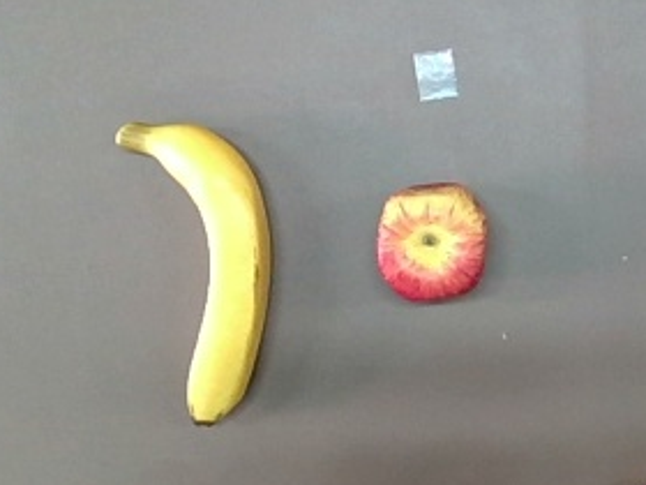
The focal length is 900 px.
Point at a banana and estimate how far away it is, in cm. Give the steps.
Location: (208, 167)
Edges: (177, 124), (248, 387)
Size in the image = √((248 - 177)² + (387 - 124)²) = 272 px
Physical size ≈ 16.7 cm
Depth = focal length · physical size / size in the image = 900 · 16.7 / 272 = 55.3 cm
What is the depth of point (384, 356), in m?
0.565
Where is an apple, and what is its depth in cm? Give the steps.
Location: (434, 225)
Edges: (431, 185), (431, 301)
Size in the image = 301 - 185 = 116 px
Physical size ≈ 6.5 cm
Depth = focal length · physical size / size in the image = 900 · 6.5 / 116 = 50.4 cm
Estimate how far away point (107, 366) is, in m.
0.572
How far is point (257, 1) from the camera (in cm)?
55.8
